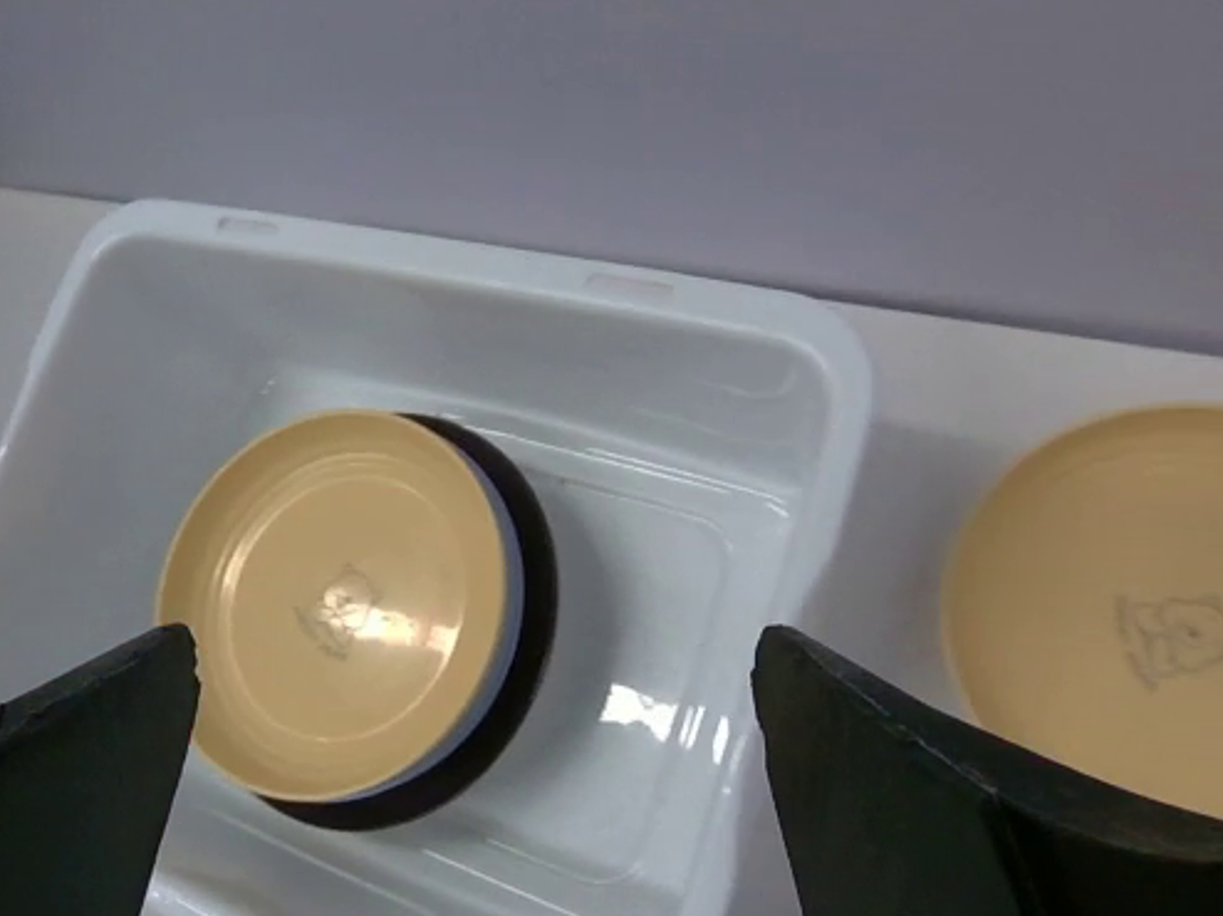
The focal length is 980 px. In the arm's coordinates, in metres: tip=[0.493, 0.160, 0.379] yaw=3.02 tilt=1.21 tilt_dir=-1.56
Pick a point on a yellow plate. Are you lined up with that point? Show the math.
Yellow plate: pixel (332, 578)
Spot straight below the gripper: (754, 778)
Offset right in the picture ≈ -0.201 m
Offset up in the picture ≈ 0.102 m
Picture right, in the arm's axes = (cos(yaw), sin(yaw)) = (cos(3.02), sin(3.02)) = (-0.993, 0.121)
Picture up, in the arm's axes = (-sin(yaw), cos(yaw)) = (-0.121, -0.993)
Move = offset right · picture right + offset up · picture up = -0.201 · (-0.993, 0.121) + 0.102 · (-0.121, -0.993) = (0.187, -0.126) m
Target = tip + move = (0.493, 0.160) + (0.187, -0.126) = (0.680, 0.034) m
Distance to move = √(0.187² + (-0.126)²) = 0.225 m
Lined up (within 0.02 m)? 0.225 ≥ 0.02, so no
